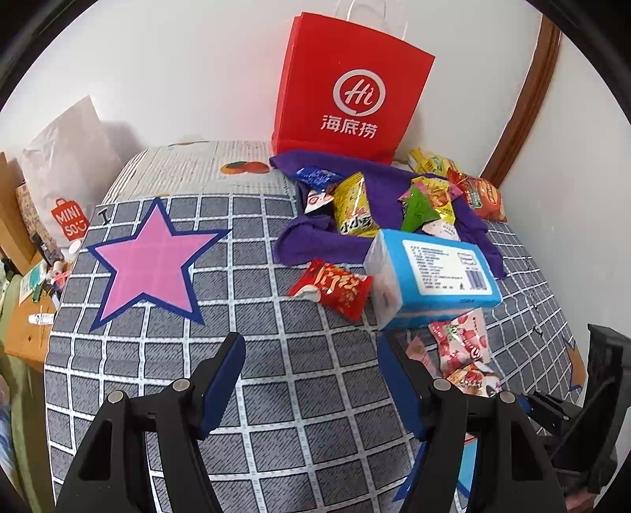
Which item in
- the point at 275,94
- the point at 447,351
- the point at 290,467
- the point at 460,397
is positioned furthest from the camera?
the point at 275,94

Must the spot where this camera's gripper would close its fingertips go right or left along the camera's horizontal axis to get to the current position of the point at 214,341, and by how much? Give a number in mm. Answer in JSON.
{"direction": "left", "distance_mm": 82}

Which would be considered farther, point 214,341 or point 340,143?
point 340,143

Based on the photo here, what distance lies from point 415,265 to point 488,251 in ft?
0.738

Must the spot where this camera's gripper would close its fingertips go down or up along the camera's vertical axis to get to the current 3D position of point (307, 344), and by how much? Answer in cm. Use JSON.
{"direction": "down", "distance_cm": 2.7}

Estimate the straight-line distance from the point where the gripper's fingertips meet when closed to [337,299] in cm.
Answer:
9.6

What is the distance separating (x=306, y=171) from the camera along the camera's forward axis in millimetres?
292

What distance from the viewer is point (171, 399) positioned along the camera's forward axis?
63mm

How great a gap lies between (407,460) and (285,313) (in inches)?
6.96

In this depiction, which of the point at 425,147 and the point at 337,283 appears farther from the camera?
the point at 425,147

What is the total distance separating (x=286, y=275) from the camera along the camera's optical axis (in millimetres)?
248

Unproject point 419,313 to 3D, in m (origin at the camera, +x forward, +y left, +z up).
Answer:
(0.206, -0.100, -0.036)

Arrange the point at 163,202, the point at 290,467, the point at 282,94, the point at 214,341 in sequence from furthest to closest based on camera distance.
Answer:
the point at 282,94, the point at 163,202, the point at 214,341, the point at 290,467

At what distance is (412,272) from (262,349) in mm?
149

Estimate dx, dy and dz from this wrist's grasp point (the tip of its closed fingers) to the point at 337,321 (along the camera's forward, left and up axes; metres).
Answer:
(0.097, -0.026, -0.010)

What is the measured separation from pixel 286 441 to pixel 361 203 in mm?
256

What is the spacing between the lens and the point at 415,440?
16.1 centimetres

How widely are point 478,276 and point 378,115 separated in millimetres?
294

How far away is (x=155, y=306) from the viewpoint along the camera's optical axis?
0.195 m

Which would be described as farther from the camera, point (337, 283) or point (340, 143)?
point (340, 143)

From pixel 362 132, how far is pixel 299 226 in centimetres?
24.5

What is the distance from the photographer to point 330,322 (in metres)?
0.226

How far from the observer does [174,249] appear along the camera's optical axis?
0.238 metres

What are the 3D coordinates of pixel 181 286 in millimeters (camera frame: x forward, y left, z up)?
(215, 128, -12)

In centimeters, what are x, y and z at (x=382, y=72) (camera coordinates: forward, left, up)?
(26.1, -10.9, 30.6)

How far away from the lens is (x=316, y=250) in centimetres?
25.2

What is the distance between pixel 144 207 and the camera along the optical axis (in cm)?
25.6
